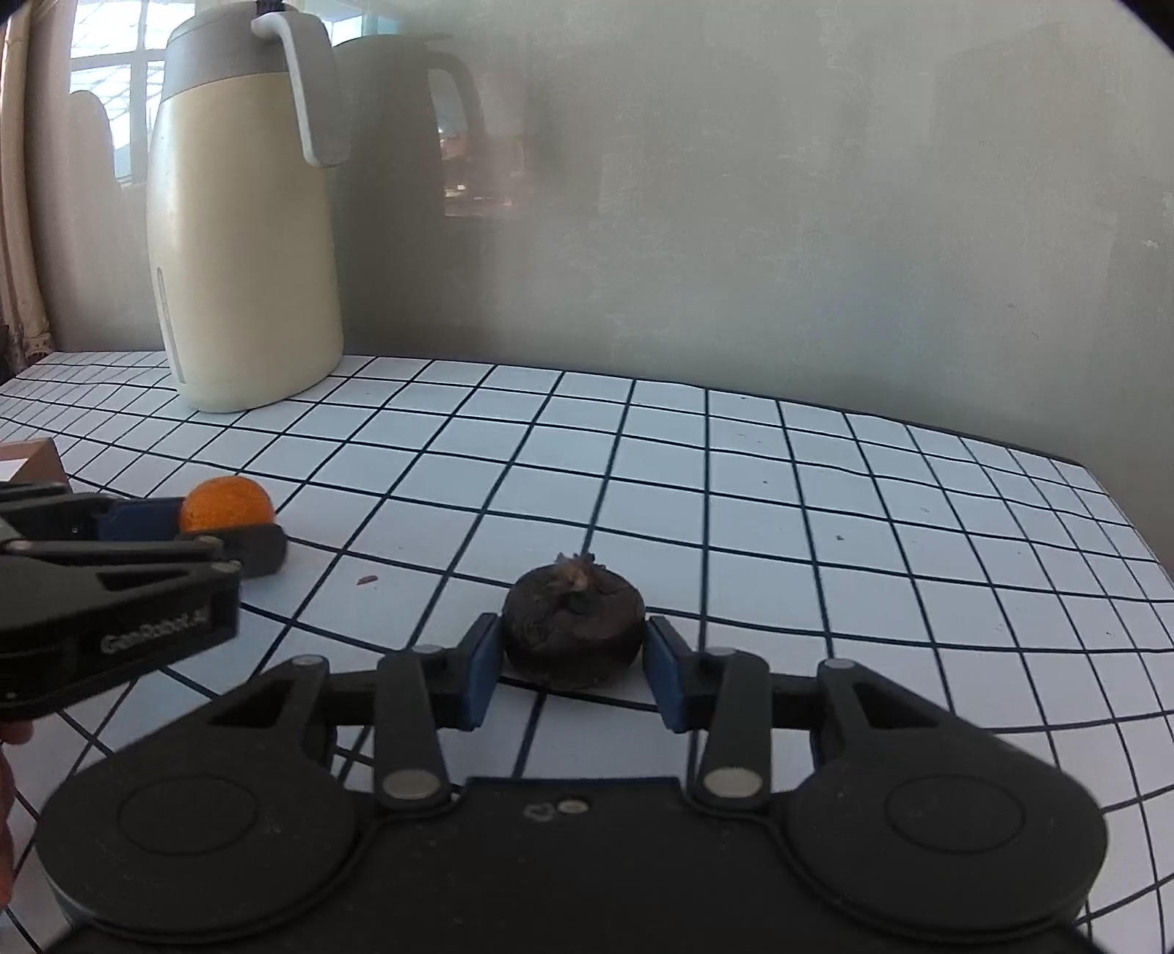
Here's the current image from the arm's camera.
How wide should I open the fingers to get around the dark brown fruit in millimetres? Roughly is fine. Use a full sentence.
The true width of the dark brown fruit is 36 mm.
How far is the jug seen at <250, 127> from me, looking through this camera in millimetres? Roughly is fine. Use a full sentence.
From the viewpoint of this photo, the jug seen at <250, 127> is 219 mm away.
